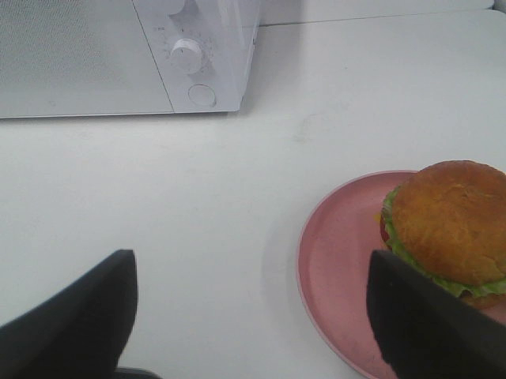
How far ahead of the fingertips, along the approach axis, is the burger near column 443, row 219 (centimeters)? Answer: 15.6 cm.
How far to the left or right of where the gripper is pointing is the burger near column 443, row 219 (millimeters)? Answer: 143 mm to the right, more or less.
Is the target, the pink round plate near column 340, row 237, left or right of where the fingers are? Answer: Right, no doubt.
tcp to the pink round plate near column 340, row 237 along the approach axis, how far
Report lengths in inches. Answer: 9.7 in along the approach axis.
